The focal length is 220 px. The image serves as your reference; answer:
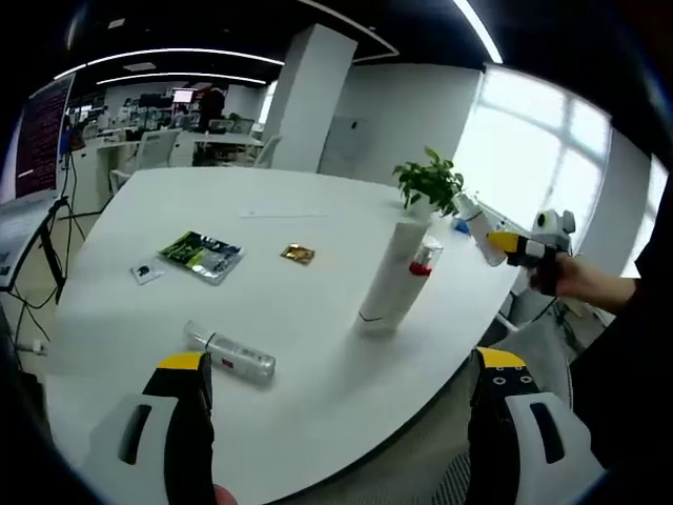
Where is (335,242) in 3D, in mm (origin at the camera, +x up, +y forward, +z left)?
(26, 587, 14)

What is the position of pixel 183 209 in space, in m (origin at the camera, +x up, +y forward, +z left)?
(0.117, 0.498, 0.437)

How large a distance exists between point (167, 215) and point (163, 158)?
1460 millimetres

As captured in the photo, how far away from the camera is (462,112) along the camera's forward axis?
200.4 cm

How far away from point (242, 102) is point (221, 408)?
705.6 centimetres

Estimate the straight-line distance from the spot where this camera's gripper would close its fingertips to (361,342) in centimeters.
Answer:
22.1

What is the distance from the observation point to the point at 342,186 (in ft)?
3.844

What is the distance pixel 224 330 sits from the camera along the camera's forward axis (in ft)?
0.867

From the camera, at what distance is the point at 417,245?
0.283m

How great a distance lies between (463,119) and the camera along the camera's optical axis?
6.637 ft

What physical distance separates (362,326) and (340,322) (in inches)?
1.52

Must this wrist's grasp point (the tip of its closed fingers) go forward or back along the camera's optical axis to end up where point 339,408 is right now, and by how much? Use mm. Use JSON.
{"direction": "forward", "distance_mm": 95}

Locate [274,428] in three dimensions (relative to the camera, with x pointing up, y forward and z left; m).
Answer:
(-0.190, 0.176, 0.071)

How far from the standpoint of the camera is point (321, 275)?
444 mm

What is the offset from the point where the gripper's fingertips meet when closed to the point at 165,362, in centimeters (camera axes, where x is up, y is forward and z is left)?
(0.0, -5.5, 7.9)

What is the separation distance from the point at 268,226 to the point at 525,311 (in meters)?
1.266

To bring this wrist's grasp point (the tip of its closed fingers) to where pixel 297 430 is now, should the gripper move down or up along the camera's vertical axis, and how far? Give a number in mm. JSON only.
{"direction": "down", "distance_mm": 144}

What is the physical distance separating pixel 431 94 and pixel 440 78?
0.294 metres

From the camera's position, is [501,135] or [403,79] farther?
[403,79]

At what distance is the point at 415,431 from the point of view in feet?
0.700

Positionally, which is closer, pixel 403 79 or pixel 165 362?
pixel 165 362

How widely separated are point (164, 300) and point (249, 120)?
390.7 cm

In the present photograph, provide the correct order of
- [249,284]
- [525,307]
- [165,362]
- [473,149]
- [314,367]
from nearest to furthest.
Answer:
[165,362], [314,367], [249,284], [525,307], [473,149]

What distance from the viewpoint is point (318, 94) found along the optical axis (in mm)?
2480

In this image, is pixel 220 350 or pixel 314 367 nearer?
pixel 220 350

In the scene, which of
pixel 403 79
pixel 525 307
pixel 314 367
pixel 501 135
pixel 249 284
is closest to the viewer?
pixel 314 367

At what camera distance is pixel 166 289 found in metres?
0.277
